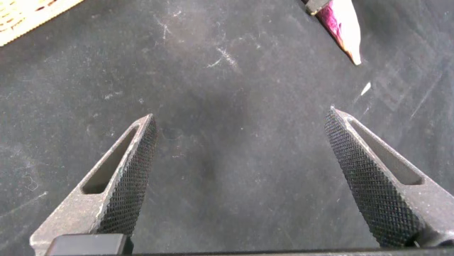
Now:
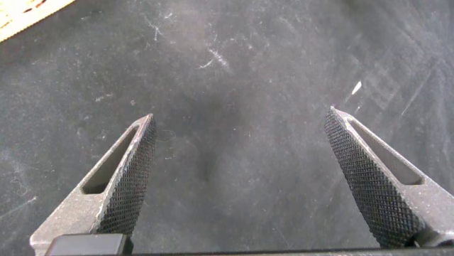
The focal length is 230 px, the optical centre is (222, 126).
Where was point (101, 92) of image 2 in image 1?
[110, 89]
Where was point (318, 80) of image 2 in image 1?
[326, 80]
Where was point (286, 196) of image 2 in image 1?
[292, 197]
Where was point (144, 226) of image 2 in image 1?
[151, 223]
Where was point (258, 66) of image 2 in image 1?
[266, 65]
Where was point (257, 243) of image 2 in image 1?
[263, 243]
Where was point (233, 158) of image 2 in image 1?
[240, 158]
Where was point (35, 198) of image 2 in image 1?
[45, 193]
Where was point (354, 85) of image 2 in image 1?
[363, 86]
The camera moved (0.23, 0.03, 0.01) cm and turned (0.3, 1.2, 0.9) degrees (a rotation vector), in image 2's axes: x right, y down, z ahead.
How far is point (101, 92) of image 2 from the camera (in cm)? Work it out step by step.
Same point in image 1: (110, 89)
Lens distortion: small
With the camera's turn undone = (110, 89) rotated by (-0.3, -1.2, -0.9) degrees = (104, 92)
Disparity in x = 104 - 101 = 3 px, too small to triangulate
Depth ~ 19.5 cm
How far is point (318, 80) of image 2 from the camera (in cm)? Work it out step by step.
Same point in image 1: (326, 80)
Lens distortion: small
With the camera's turn undone = (326, 80) rotated by (-0.3, -1.2, -0.9) degrees = (319, 80)
Disparity in x = 319 - 318 = 1 px, too small to triangulate
Depth ~ 25.7 cm
